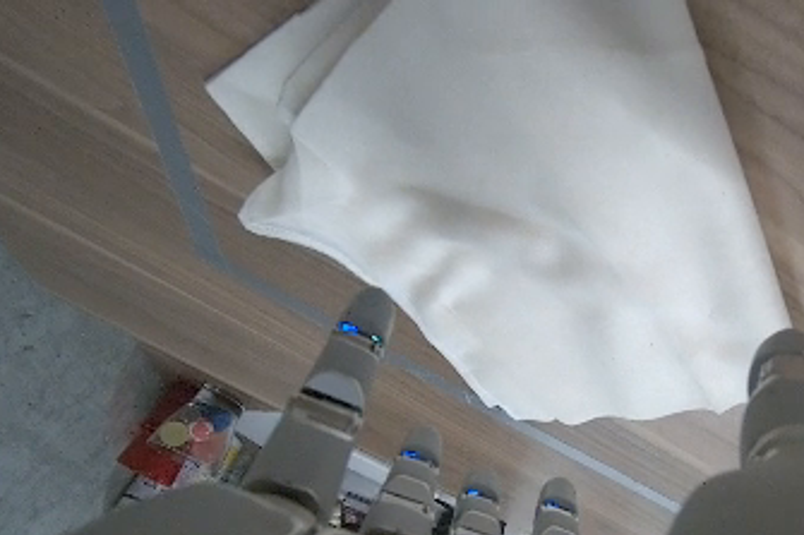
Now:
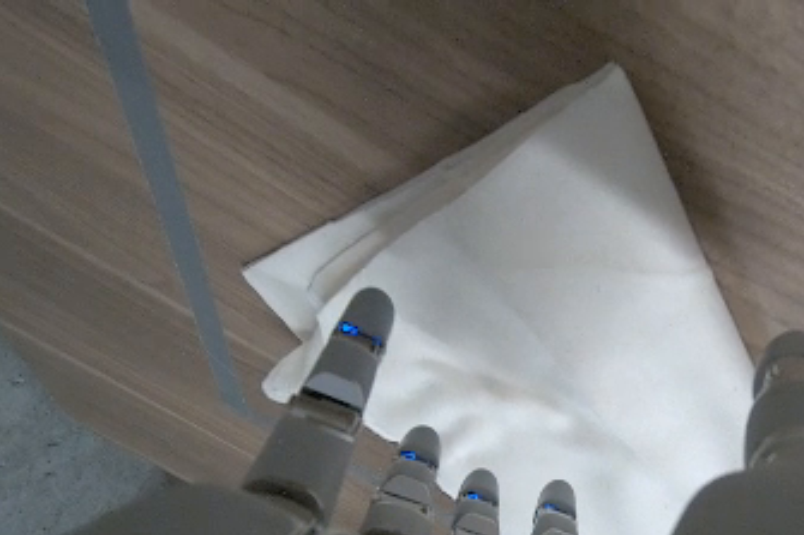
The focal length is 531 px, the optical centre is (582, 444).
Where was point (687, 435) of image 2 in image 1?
[676, 260]
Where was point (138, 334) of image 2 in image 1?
[101, 177]
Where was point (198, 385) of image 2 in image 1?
[171, 237]
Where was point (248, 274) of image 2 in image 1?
[212, 89]
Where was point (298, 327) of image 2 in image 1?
[270, 153]
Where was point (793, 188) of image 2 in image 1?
out of view
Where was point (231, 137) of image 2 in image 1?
out of view
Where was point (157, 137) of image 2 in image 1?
out of view
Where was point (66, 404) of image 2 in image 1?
[34, 270]
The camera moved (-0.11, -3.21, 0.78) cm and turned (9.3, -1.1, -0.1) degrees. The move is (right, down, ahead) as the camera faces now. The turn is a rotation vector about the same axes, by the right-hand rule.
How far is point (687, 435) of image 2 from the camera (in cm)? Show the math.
Same point in image 1: (676, 260)
Lens distortion: small, but non-square pixels can throw off triangulation
Estimated depth ≈ 21.9 cm
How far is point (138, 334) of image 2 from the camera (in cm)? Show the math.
Same point in image 1: (101, 177)
Lens distortion: small, but non-square pixels can throw off triangulation
Estimated depth ≈ 35.9 cm
